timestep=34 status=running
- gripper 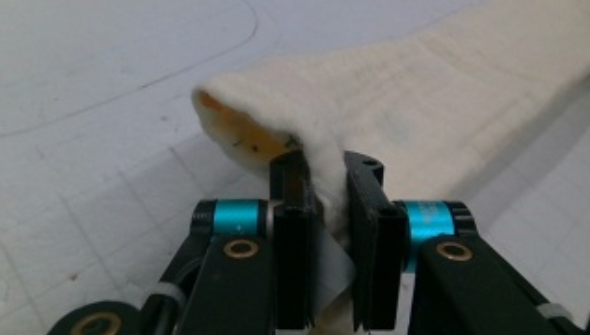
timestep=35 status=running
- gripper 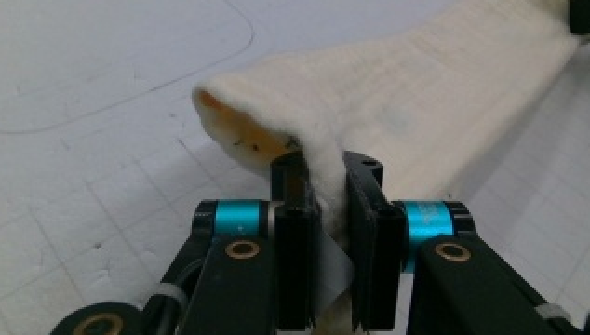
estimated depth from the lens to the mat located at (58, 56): 18.6 cm.
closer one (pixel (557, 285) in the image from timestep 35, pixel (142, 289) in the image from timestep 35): Pixel (142, 289) in the image from timestep 35.
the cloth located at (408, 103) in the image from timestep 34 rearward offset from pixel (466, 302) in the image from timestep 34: 11.9 cm.
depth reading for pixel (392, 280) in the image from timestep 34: 8.1 cm.
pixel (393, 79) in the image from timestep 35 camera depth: 19.6 cm.
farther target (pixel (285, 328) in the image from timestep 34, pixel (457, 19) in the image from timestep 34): Pixel (457, 19) in the image from timestep 34.
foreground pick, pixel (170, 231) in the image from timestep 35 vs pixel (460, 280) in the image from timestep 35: Pixel (460, 280) in the image from timestep 35.
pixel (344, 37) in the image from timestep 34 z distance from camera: 21.0 cm.
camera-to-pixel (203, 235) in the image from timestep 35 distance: 8.2 cm.
